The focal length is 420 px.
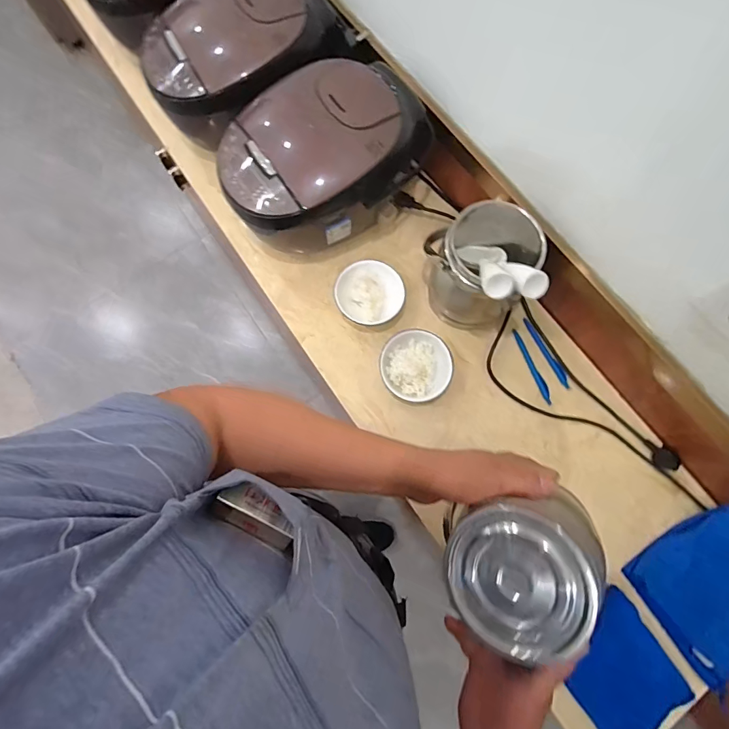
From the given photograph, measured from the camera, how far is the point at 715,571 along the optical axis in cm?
61.6

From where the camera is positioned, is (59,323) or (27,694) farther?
(59,323)

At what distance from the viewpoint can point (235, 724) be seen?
0.188 metres

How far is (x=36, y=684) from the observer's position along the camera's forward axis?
0.151m

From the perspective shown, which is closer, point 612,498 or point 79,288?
point 612,498

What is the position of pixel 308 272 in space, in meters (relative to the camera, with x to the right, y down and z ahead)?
(-0.100, -0.166, 0.736)

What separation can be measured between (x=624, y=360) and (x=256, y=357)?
1.168m

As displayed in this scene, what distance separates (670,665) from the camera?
597 mm

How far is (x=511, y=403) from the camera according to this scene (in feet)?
2.277

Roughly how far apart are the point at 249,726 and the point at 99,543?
10.5 cm

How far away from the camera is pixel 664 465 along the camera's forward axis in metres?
0.655

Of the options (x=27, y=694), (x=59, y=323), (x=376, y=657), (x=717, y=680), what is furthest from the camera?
(x=59, y=323)

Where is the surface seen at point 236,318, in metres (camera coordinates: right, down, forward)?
(-0.480, -0.178, 1.543)

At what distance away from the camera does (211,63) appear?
0.653 meters

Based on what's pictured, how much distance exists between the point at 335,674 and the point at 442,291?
0.525m

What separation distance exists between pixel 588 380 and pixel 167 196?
60.43 inches

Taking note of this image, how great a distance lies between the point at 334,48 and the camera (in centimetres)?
67.5

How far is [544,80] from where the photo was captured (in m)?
0.620

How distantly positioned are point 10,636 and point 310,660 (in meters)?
0.149

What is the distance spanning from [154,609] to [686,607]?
73.5 cm

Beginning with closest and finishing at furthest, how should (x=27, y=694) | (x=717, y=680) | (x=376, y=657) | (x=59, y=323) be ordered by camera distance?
1. (x=27, y=694)
2. (x=376, y=657)
3. (x=717, y=680)
4. (x=59, y=323)

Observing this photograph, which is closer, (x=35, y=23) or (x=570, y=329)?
(x=570, y=329)

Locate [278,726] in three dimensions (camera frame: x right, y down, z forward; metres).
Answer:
(-0.040, 0.169, 0.203)
